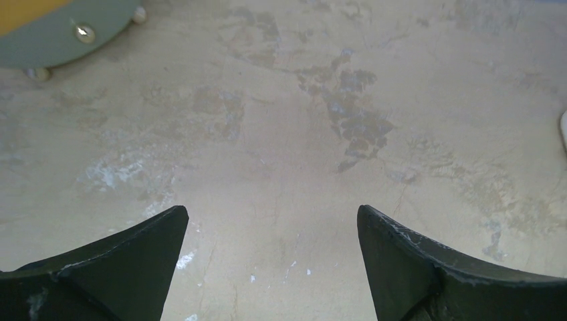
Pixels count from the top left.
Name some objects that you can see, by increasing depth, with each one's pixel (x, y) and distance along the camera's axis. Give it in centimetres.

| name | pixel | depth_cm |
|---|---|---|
| green round metal object | [77, 29] | 34.2 |
| white plastic object | [139, 16] | 41.1 |

